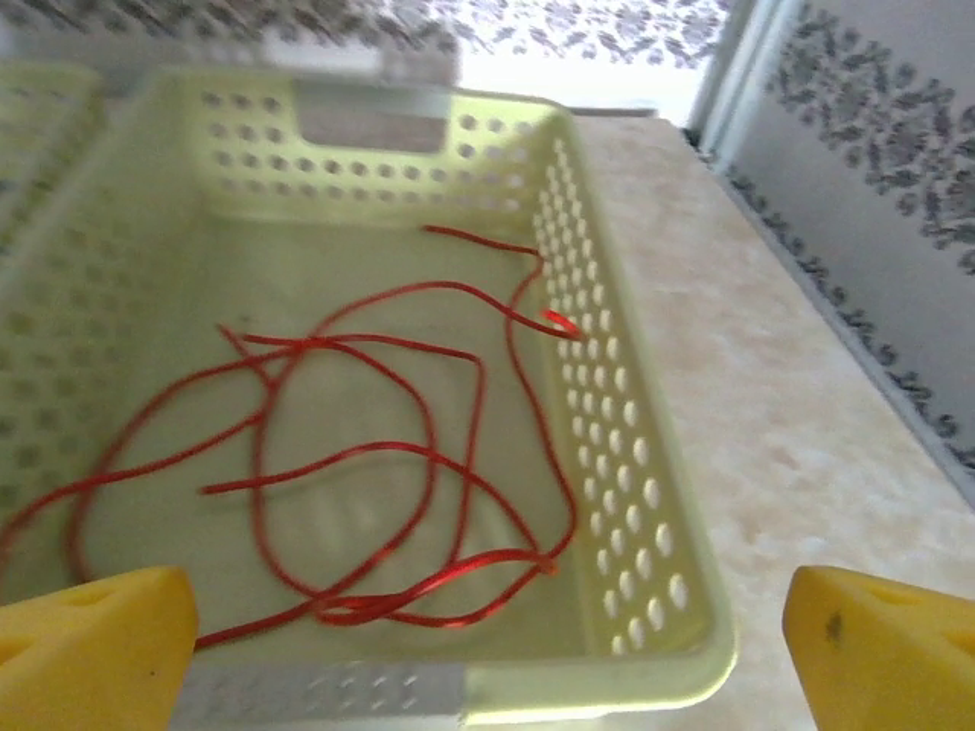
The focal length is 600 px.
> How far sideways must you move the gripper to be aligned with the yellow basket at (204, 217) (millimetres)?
About 159 millimetres left, I think.
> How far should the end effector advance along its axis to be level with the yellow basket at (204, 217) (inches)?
About 10.7 inches, forward only.
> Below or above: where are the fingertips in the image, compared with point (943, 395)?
The fingertips appear below point (943, 395) in the image.
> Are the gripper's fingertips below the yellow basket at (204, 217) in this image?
Yes.
